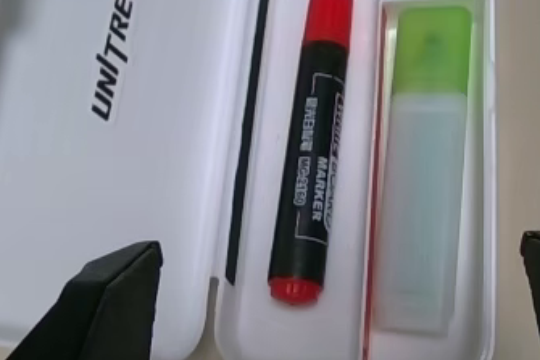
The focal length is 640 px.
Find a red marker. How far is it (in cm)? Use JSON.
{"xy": [299, 246], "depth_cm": 20.4}
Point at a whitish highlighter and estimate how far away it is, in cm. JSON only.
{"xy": [419, 202], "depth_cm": 20.7}
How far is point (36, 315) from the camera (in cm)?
17.0
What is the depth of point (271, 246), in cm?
21.5
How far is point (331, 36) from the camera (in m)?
0.226
